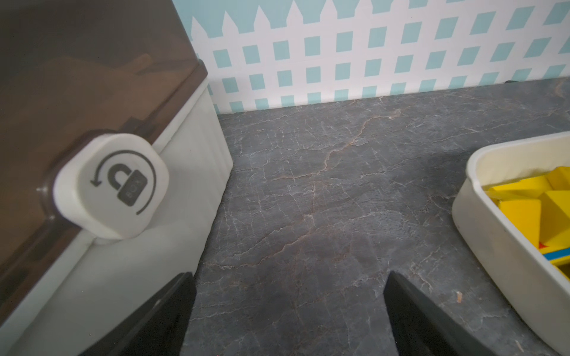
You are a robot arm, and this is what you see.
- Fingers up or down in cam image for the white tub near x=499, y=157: up
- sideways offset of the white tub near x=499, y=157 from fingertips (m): right by 0.206
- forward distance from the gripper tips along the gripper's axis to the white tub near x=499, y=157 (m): 0.116
